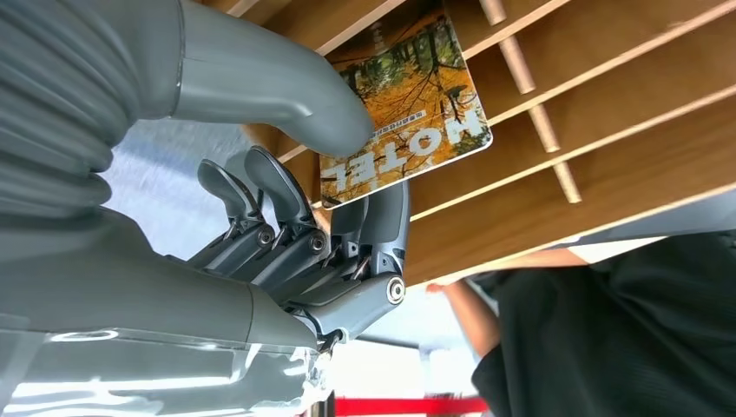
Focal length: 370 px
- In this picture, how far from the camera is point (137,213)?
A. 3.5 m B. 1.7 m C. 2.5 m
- B
